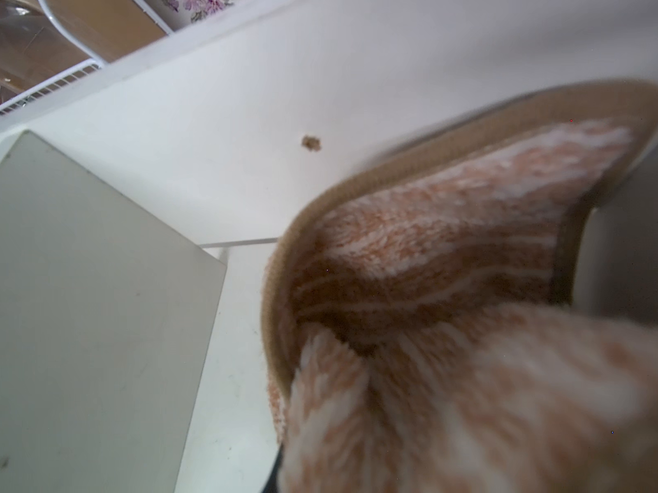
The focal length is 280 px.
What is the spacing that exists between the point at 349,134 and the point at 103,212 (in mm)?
107

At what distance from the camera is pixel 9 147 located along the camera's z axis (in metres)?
0.088

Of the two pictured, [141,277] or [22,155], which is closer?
[22,155]

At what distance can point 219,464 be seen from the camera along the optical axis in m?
0.130

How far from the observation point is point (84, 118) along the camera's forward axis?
8.6 cm

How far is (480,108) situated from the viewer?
3.01 inches

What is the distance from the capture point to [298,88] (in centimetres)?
7.7

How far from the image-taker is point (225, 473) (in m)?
0.127

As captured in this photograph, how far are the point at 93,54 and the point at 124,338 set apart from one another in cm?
22.0

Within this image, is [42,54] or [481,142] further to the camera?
[42,54]

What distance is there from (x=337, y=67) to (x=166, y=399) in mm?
154

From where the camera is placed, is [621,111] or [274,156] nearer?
[621,111]

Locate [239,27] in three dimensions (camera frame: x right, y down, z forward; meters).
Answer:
(-0.022, -0.049, 0.065)

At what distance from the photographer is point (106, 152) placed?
99mm

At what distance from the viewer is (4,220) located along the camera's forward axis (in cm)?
8.4

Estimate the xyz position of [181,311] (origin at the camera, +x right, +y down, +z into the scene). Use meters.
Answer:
(-0.080, 0.033, 0.145)

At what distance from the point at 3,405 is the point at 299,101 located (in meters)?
0.127
